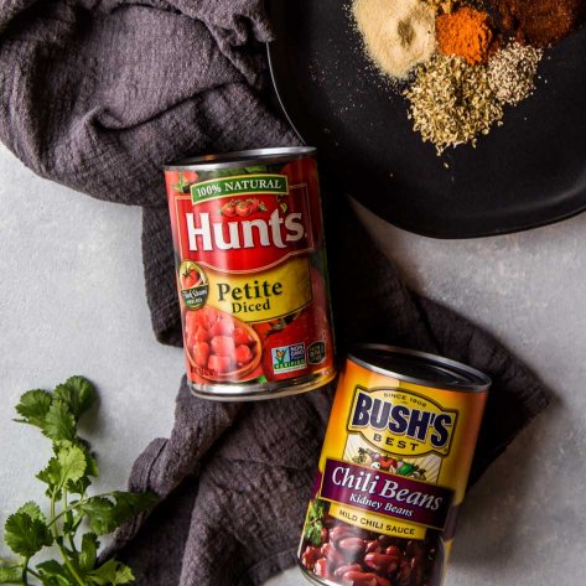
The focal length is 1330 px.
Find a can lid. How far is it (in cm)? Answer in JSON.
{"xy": [240, 157], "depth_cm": 60.9}
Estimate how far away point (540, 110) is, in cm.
66.9
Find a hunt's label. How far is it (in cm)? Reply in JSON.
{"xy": [250, 275], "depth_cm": 59.0}
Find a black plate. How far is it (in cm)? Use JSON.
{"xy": [534, 131], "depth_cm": 67.0}
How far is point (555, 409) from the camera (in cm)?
69.1
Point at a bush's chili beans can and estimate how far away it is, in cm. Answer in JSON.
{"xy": [392, 475], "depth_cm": 60.6}
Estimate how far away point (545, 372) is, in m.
0.688
